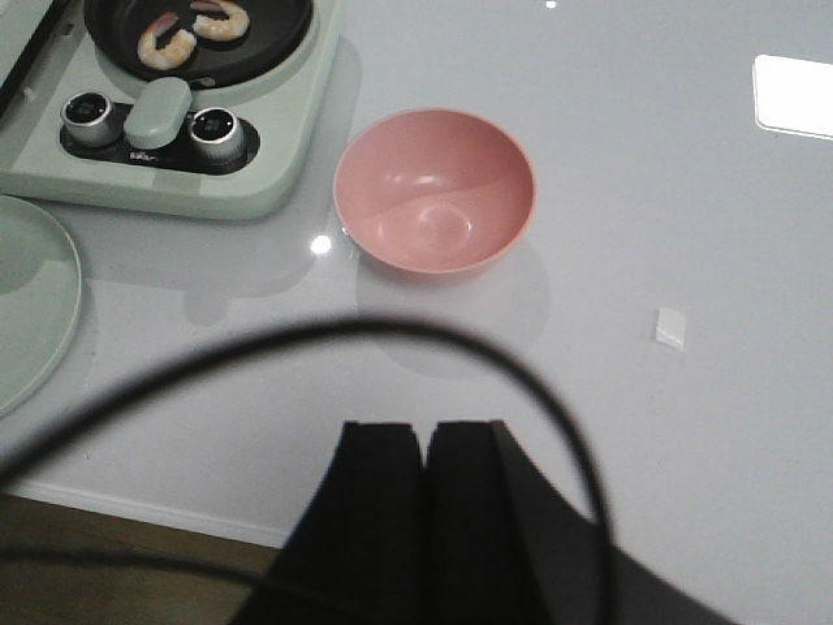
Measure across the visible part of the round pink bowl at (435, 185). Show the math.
Actual size ≈ 13.3 cm
Edges: (333, 191), (534, 191)
Size in pixels = 534 − 333 = 201 px
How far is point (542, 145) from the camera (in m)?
0.51
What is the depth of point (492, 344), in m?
0.43
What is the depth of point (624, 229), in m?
0.47
